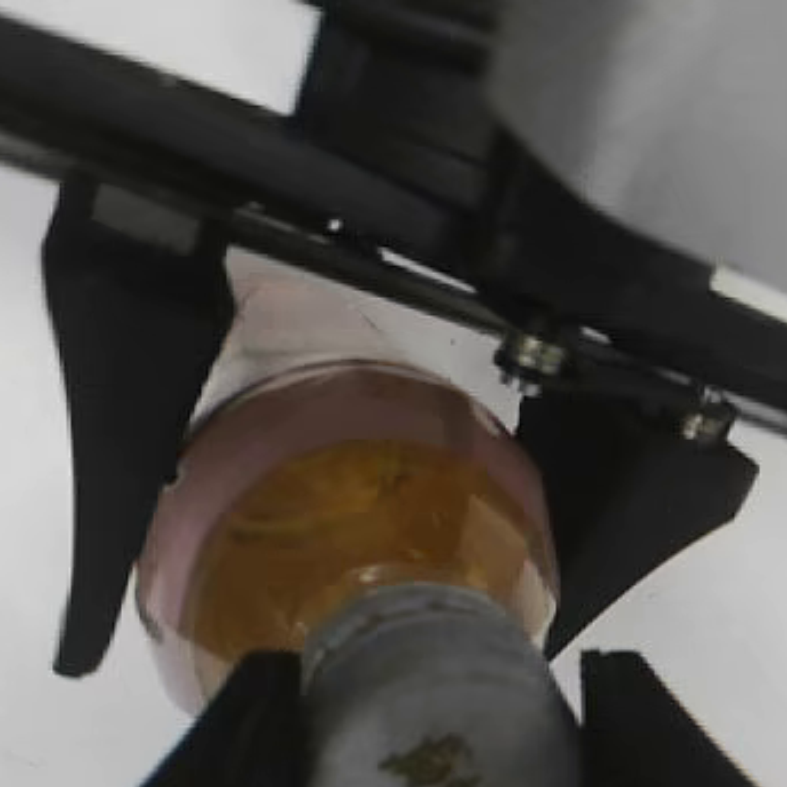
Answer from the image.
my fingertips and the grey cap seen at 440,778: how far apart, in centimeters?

Approx. 1.6 cm

